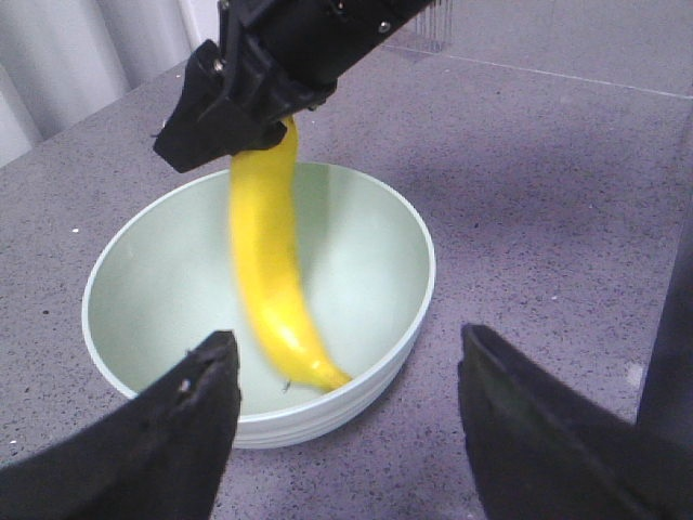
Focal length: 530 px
Tell me the distance from the camera to point (43, 128). In centimeters, please. approx. 58.2 cm
I need to know: is point (304, 433) nearer the camera than point (540, 59) is? Answer yes or no. yes
Report the depth value at point (632, 244). In centimeters, please. approx. 43.1 cm
Tell me how far into the scene point (279, 392) sits, measured from the camera. In centimeters, please. approx. 33.5 cm
I want to know how far point (570, 352) is from the camera. In centimeters, please. approx. 35.9 cm
